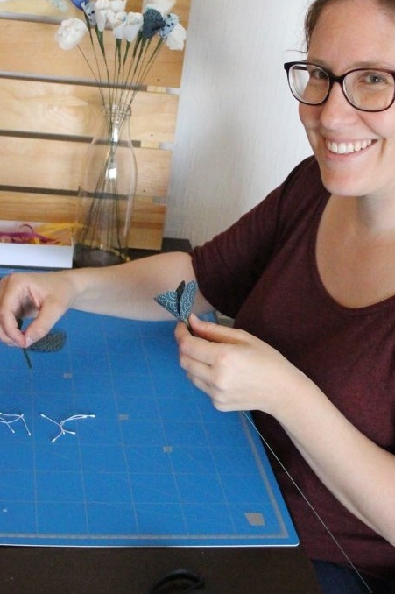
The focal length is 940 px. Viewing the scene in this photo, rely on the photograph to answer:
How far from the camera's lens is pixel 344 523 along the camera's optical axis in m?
1.26

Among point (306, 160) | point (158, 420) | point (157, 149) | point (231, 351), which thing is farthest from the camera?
point (157, 149)

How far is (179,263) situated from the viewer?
1573mm

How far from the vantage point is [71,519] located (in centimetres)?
105

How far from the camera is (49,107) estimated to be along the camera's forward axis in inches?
74.1

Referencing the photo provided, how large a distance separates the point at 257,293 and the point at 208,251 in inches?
6.4

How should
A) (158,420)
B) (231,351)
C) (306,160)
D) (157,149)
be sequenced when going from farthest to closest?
(157,149), (306,160), (158,420), (231,351)

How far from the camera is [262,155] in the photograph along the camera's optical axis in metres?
2.06

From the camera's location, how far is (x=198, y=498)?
1.12m

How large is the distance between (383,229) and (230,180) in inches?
31.6

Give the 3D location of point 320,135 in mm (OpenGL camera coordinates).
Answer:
(162, 211, -1214)

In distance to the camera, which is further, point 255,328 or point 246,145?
point 246,145

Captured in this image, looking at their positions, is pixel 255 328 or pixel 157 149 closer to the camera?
pixel 255 328

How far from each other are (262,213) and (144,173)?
466 millimetres

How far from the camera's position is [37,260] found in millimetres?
1792

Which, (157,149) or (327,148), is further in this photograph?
(157,149)

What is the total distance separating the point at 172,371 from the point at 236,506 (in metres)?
0.33

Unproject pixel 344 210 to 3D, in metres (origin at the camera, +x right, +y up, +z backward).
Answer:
(0.22, 0.13, -1.42)

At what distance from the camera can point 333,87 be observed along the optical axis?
3.85 feet

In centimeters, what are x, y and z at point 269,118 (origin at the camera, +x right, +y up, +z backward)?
(16, 39, -202)

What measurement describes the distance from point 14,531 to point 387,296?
0.57 metres

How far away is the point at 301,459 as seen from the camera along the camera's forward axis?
1289mm

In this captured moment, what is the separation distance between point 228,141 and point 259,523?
1.12 meters
